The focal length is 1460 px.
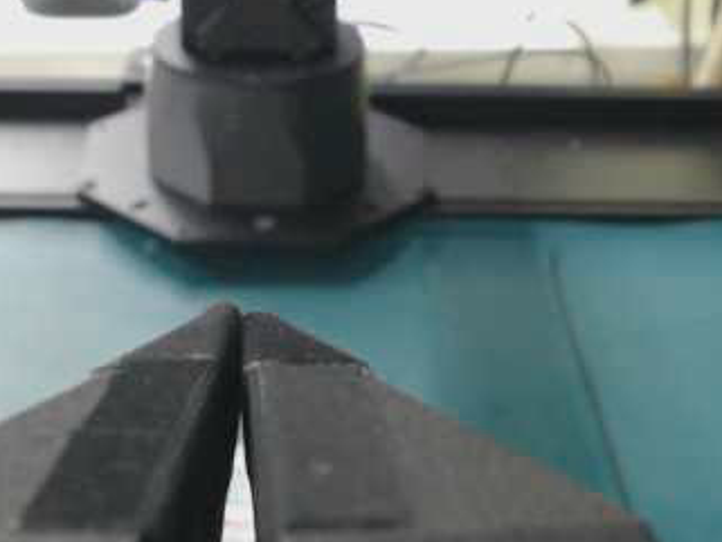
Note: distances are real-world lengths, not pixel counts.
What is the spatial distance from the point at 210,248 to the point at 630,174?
26.5 cm

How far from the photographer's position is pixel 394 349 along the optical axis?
0.69m

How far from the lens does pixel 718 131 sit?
92.5 centimetres

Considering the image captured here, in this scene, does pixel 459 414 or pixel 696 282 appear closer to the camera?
pixel 459 414

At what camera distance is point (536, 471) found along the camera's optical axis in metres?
0.10

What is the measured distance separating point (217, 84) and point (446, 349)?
179 mm

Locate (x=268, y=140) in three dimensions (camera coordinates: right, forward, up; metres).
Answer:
(-0.047, 0.749, 0.067)

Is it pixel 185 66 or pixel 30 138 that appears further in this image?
pixel 30 138

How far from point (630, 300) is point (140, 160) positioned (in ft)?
0.92

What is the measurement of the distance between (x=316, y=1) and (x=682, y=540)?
67.5 centimetres

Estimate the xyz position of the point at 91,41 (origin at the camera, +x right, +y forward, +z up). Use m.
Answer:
(-0.196, 1.059, 0.167)

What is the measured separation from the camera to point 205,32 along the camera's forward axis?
0.75 meters

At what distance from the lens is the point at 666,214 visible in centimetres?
82.2

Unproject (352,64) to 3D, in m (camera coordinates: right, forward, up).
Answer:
(-0.005, 0.758, 0.107)

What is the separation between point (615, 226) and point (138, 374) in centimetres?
70.6

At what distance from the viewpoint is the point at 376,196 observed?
0.79m

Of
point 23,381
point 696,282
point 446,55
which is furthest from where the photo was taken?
point 446,55

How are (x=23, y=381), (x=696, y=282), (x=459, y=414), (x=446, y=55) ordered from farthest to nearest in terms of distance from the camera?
1. (x=446, y=55)
2. (x=696, y=282)
3. (x=23, y=381)
4. (x=459, y=414)

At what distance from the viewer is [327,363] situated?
0.400ft

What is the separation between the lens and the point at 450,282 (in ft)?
2.47

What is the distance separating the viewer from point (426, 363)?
686mm

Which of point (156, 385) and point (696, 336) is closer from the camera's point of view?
point (156, 385)
